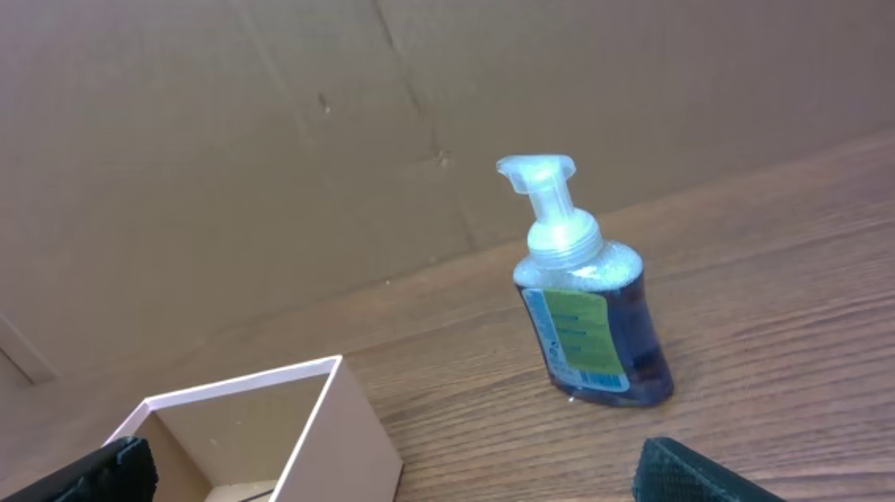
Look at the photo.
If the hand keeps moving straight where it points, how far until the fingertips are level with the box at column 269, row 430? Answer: Estimated 227 millimetres.
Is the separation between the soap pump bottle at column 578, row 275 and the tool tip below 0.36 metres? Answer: Yes
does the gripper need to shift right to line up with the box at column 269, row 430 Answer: No
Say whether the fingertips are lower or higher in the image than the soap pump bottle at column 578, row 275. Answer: The fingertips are lower in the image.
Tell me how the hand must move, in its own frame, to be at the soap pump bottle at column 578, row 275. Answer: It's 110 millimetres right, 50 millimetres down and 202 millimetres forward in the gripper's frame.
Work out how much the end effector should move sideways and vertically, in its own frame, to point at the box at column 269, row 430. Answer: In the tool frame, pointing the fingers straight at the box at column 269, row 430 calls for a shift of 90 millimetres left and 190 millimetres down.
